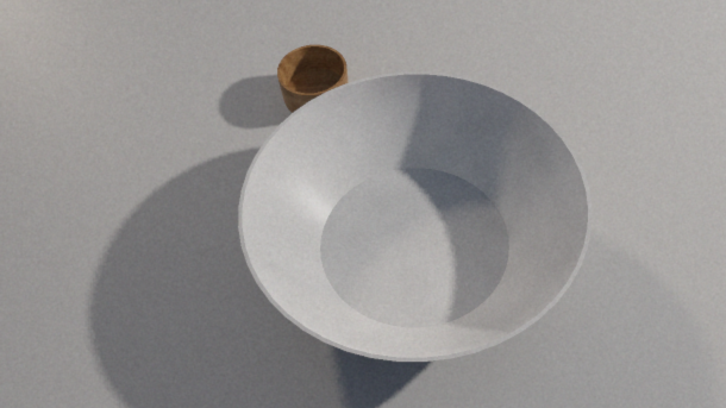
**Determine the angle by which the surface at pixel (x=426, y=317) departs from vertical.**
Approx. 90°

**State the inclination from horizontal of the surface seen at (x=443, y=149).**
Approx. 44°

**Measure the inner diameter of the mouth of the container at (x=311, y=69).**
Approx. 3.0 centimeters

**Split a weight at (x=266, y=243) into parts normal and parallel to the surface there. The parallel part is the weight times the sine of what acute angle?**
Approx. 51°

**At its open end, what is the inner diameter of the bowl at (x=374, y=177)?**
Approx. 12.9 centimeters

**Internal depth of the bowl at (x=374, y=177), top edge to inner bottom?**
Approx. 3.1 centimeters

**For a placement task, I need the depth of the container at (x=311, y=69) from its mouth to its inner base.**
Approx. 1.4 centimeters

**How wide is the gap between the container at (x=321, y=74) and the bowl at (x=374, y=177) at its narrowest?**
Approx. 2.3 centimeters

